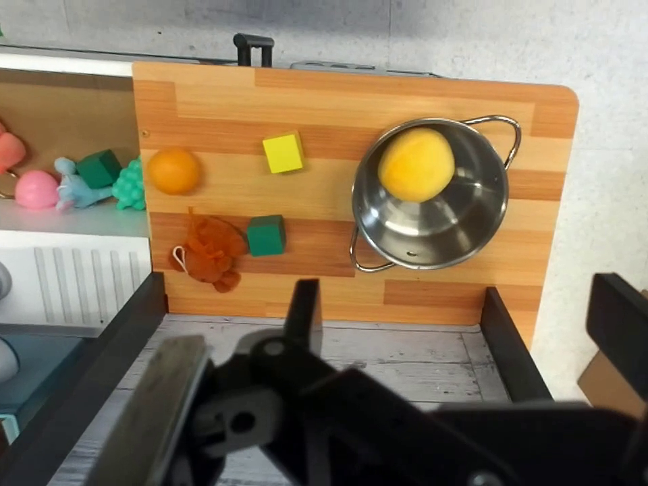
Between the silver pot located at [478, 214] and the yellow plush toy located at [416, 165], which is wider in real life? silver pot
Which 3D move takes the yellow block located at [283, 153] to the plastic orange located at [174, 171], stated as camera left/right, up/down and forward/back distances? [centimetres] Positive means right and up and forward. -9.2, -1.6, -0.4
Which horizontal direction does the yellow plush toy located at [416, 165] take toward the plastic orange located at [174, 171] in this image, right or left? left
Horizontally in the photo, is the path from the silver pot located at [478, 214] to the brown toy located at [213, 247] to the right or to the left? left
